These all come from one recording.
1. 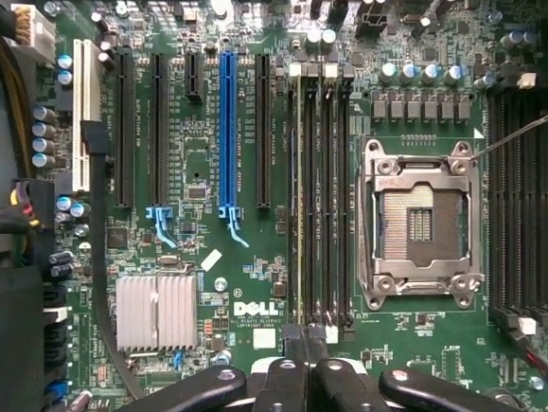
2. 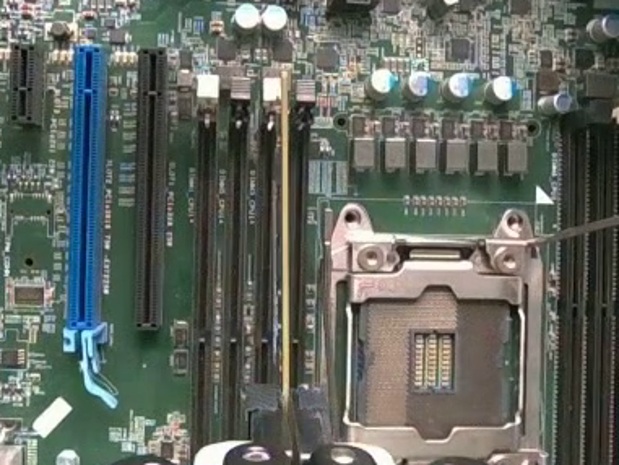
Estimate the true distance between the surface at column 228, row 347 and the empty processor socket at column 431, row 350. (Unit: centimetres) 6.8 centimetres.
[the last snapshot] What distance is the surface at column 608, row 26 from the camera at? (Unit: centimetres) 22.2 centimetres.
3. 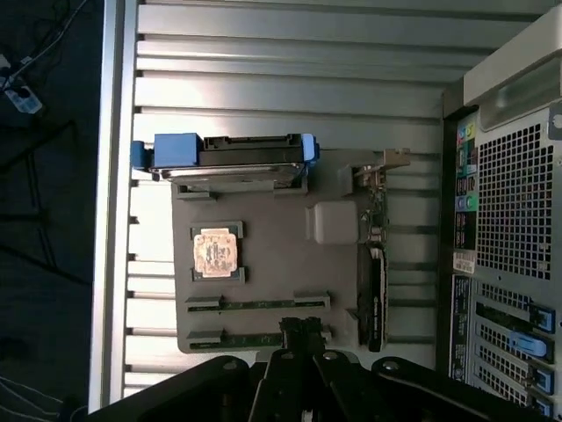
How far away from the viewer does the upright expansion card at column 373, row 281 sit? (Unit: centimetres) 29.1 centimetres.
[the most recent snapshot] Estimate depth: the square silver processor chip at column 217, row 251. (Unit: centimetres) 34.8 centimetres.
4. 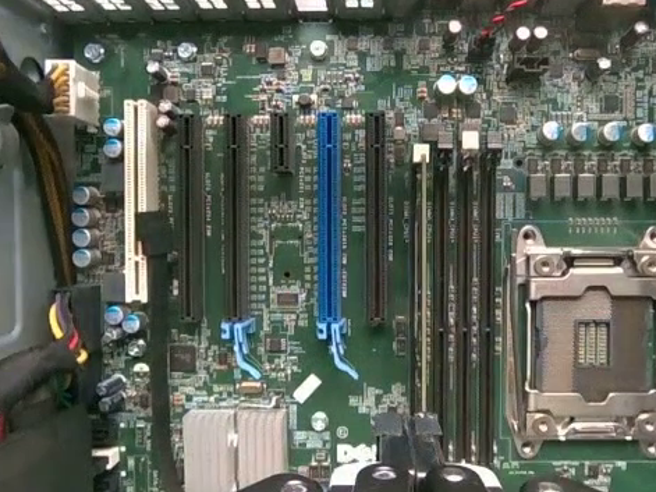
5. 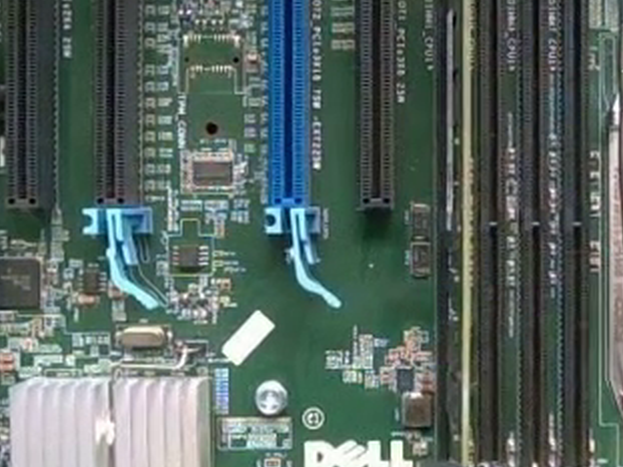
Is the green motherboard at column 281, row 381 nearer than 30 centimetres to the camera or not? Yes.
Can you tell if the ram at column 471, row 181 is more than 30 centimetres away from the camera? No.
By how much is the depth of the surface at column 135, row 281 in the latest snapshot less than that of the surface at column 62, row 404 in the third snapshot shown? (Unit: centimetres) 98.1 centimetres.
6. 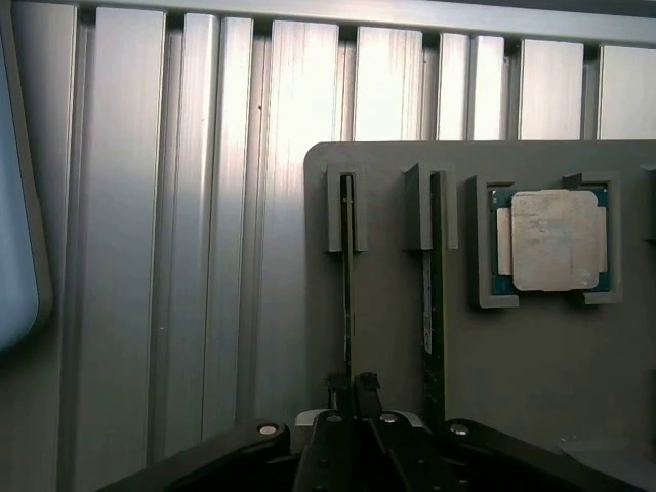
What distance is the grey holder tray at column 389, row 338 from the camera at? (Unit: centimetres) 17.9 centimetres.
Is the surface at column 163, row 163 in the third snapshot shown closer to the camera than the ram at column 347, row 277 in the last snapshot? No.
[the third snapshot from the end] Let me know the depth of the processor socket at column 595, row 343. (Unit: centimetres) 23.3 centimetres.
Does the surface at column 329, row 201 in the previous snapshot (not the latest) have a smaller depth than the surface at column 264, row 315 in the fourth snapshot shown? Yes.
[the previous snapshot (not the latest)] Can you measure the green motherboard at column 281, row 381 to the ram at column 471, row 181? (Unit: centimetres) 6.7 centimetres.
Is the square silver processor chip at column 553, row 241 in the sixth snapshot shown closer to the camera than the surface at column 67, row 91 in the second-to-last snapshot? Yes.
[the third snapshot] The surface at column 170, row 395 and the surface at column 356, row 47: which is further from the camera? The surface at column 356, row 47.
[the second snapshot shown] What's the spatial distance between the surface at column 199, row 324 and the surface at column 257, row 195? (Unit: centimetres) 4.6 centimetres.
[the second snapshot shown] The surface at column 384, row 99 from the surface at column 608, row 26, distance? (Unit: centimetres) 8.0 centimetres.
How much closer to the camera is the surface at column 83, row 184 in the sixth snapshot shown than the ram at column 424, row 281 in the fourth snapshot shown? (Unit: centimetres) 5.7 centimetres.
